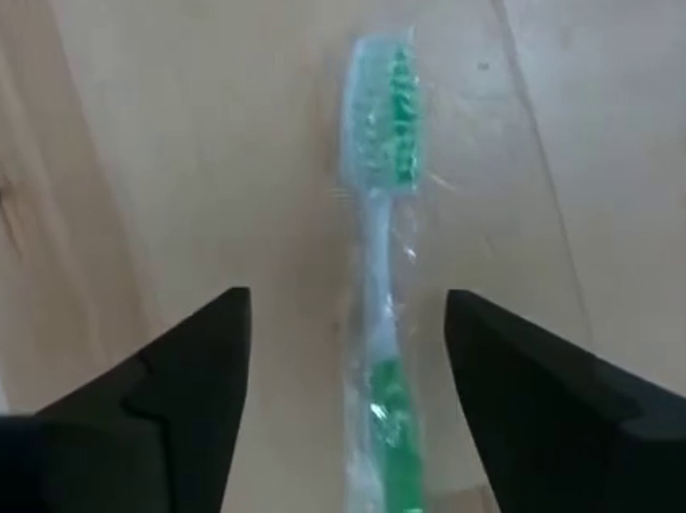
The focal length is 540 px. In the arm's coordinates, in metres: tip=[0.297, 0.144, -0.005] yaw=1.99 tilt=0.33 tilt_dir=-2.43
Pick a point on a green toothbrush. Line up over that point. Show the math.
Green toothbrush: at (384, 250)
Where the gripper would land: (350, 301)
Error right in the picture: about 0.007 m
Error up in the picture: about 0.011 m
Picture right, in the arm's axes = (cos(yaw), sin(yaw)) = (cos(1.99), sin(1.99)) = (-0.407, 0.913)
Picture up, in the arm's axes = (-sin(yaw), cos(yaw)) = (-0.913, -0.407)
Move = error right * picture right + error up * picture up = 0.007 * (-0.407, 0.913) + 0.011 * (-0.913, -0.407) = (-0.013, 0.002) m
New position = tip + move = (0.297, 0.144) + (-0.013, 0.002) = (0.284, 0.146) m
Length of the move = sqrt((-0.013)^2 + 0.002^2) = 0.013 m
Already lined up (within 0.02 m)? 0.013 < 0.02, so yes
